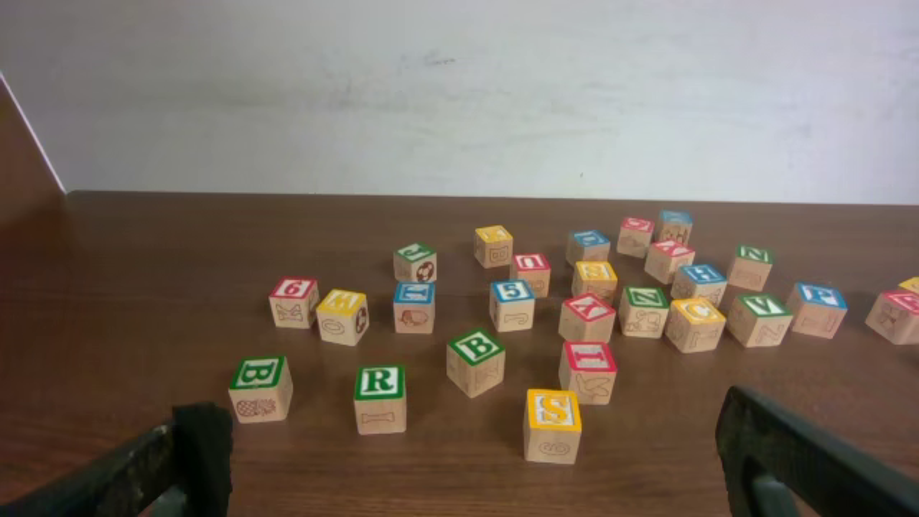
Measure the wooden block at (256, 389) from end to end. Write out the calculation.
Physical size ≈ 3.8 cm
Endpoints: (228, 392), (291, 387)
Size in pixels = √((291 - 228)² + (392 - 387)²) = 63 px
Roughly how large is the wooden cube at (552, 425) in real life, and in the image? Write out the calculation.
Physical size ≈ 4.2 cm
Endpoints: (552, 391), (552, 463)
Size in pixels = 463 - 391 = 72 px
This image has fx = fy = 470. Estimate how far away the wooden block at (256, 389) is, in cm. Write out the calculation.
Depth = focal length · physical size / size in pixels = 470 · 3.8 / 63 = 28.3 cm
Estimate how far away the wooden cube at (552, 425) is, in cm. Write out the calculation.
Depth = focal length · physical size / size in pixels = 470 · 4.2 / 72 = 27.4 cm
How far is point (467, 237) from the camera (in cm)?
52.6
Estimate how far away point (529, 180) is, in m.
0.619
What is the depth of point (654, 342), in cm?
37.4
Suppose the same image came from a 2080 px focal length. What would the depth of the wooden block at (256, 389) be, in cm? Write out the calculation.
Depth = focal length · physical size / size in pixels = 2080 · 3.8 / 63 = 125.5 cm
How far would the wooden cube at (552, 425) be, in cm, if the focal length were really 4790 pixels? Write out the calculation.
Depth = focal length · physical size / size in pixels = 4790 · 4.2 / 72 = 279.4 cm
